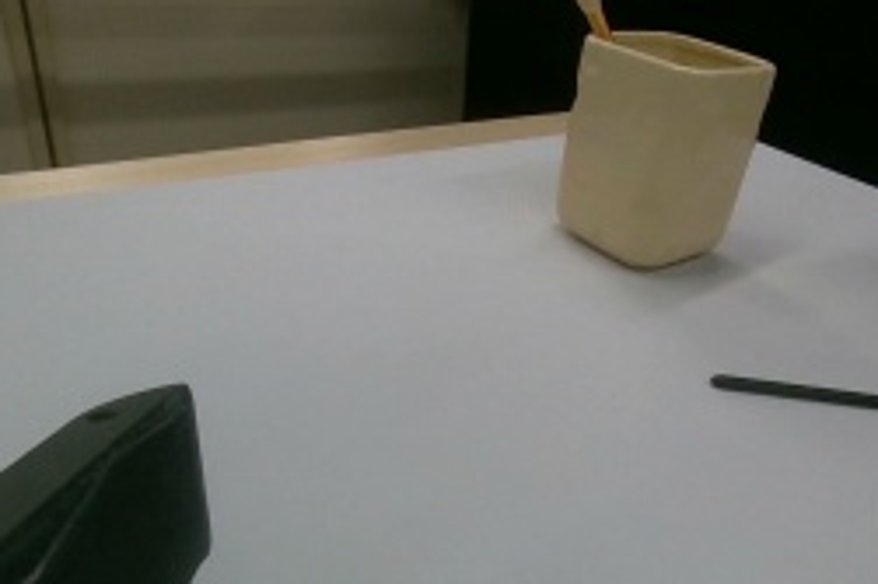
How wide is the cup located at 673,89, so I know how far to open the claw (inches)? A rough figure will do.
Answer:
I'd say 4 inches.
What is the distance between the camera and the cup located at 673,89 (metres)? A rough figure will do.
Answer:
0.36 metres, roughly.
